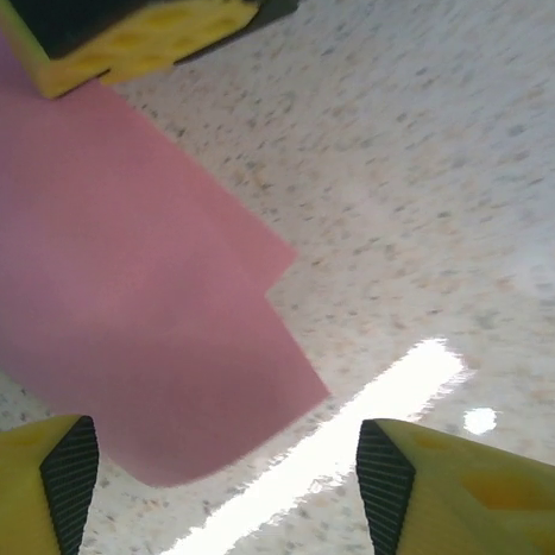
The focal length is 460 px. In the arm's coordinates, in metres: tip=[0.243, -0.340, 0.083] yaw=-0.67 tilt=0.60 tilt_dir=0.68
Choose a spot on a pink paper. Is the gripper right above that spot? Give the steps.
Pink paper: pixel (61, 233)
Where the gripper would land: (199, 390)
Error right in the picture ≈ -0.047 m
Error up in the picture ≈ 0.051 m
Picture right, in the arm's axes = (cos(yaw), sin(yaw)) = (cos(-0.67), sin(-0.67)) = (0.784, -0.621)
Picture up, in the arm's axes = (-sin(yaw), cos(yaw)) = (0.621, 0.784)
Move = error right · picture right + error up · picture up = -0.047 · (0.784, -0.621) + 0.051 · (0.621, 0.784) = (-0.005, 0.069) m
Goal = tip + move = (0.243, -0.340) + (-0.005, 0.069) = (0.238, -0.271) m
Length of the move = √((-0.005)² + 0.069²) = 0.069 m
Lined up (within 0.02 m)? 0.069 ≥ 0.02, so no
